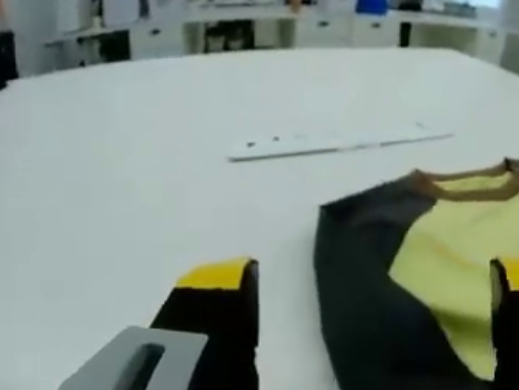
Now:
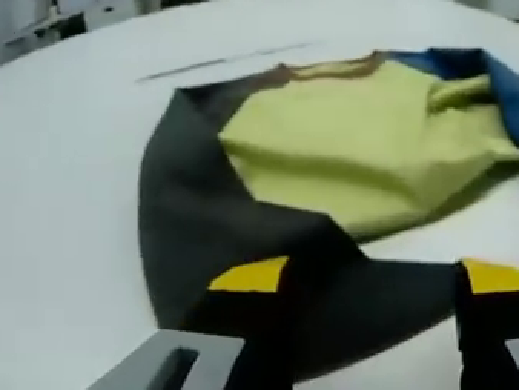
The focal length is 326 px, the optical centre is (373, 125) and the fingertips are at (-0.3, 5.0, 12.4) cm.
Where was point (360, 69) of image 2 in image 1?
[505, 188]
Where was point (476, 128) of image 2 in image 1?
out of view
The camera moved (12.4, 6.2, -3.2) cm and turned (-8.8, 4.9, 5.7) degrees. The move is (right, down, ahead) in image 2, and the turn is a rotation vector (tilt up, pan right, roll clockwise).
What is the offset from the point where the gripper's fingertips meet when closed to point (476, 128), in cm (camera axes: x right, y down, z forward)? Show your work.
Same point in image 1: out of view, so can't triangulate
Estimated depth ≈ 25.3 cm
Right of the camera ≈ 8.3 cm
Down from the camera ≈ 0.2 cm
Offset = (right, down, depth) - fingertips = (8.3, 0.2, 25.3) - (-0.3, 5.0, 12.4) = (8.6, -4.8, 12.9) cm
If I closed now, would that point be between the fingertips? no
